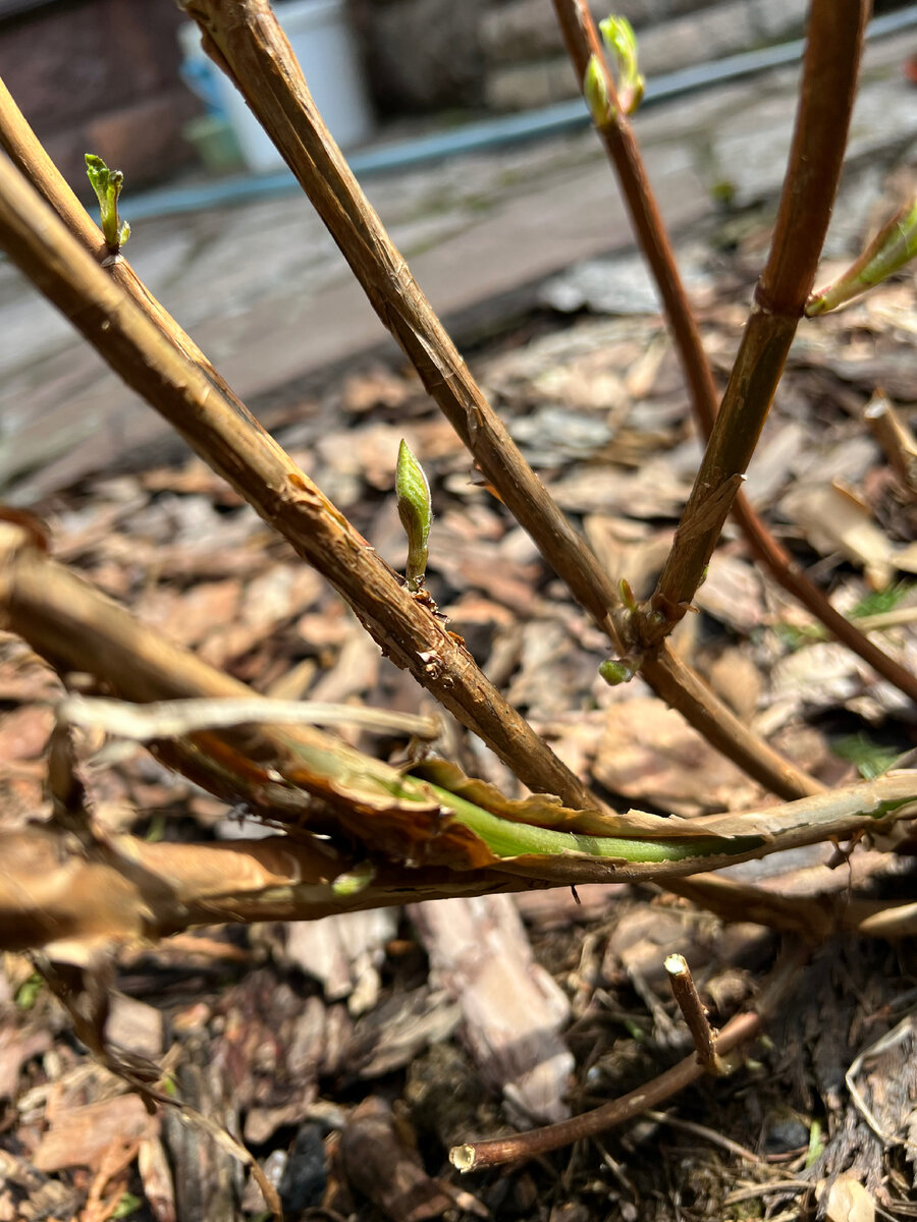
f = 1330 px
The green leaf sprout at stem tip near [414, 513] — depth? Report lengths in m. 0.159
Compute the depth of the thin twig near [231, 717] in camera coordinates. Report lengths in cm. 12.9
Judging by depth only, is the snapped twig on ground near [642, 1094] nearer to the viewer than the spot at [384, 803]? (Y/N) N.
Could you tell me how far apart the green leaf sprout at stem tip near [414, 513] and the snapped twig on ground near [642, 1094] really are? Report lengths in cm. 10.3
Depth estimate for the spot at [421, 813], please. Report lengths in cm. 14.3
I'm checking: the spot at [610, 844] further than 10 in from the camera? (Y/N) N.
